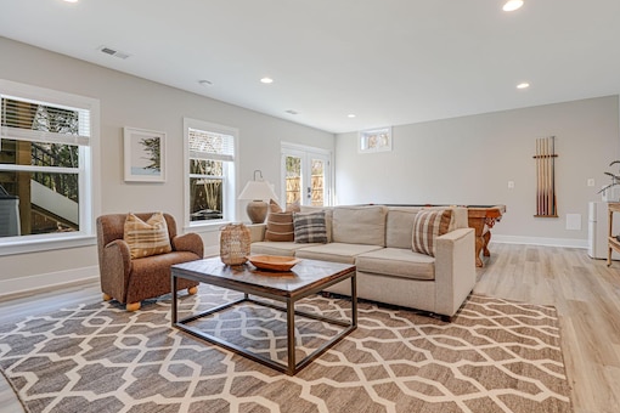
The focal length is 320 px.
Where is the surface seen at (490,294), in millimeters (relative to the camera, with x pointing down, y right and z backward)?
(857, 1776, -3047)

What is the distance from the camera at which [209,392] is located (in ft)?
5.69

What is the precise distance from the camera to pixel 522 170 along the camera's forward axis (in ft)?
18.9

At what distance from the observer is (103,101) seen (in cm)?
422

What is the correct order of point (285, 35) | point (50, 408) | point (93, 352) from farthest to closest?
point (285, 35), point (93, 352), point (50, 408)

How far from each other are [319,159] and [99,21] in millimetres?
5401

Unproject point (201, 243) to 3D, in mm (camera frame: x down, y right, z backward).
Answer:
(374, -1106, -3516)

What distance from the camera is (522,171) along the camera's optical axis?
18.9 feet

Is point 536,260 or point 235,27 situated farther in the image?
point 536,260

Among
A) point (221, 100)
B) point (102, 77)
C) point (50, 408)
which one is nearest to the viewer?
point (50, 408)

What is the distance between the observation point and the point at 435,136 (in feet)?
22.2

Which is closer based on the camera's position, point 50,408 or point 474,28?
point 50,408

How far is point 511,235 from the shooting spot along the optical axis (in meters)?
5.95

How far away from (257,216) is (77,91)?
2.53m

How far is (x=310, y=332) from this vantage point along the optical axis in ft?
7.77

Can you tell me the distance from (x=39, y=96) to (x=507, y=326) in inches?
199

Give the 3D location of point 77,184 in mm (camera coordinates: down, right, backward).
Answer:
(-284, -2745, -4153)

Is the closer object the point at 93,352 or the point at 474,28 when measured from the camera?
the point at 93,352

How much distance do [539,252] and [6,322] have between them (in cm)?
650

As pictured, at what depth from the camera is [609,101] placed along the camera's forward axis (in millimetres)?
4895

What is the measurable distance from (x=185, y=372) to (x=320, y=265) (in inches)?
41.7

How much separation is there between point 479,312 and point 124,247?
9.97 feet

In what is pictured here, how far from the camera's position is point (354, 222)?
3545 mm
